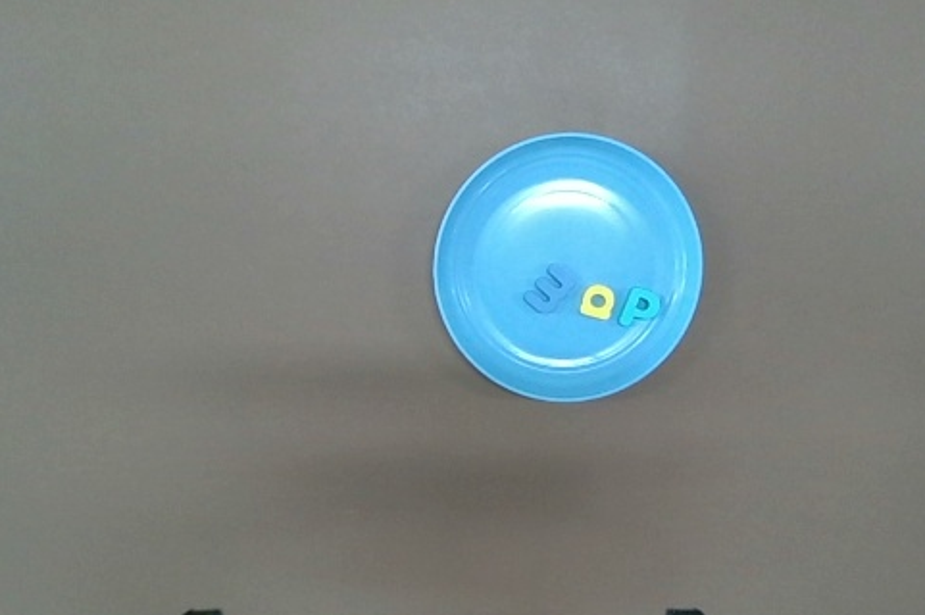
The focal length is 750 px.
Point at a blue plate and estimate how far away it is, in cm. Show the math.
Position in the image: (568, 260)
Edges: (568, 133), (568, 400)
Apparent size = 400 - 133 = 267 px
Actual size: about 19.6 cm
Depth = focal length * actual size / apparent size = 750 * 19.6 / 267 = 55.1 cm
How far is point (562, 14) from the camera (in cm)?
53.5
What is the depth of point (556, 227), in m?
0.558
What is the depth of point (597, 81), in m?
0.544
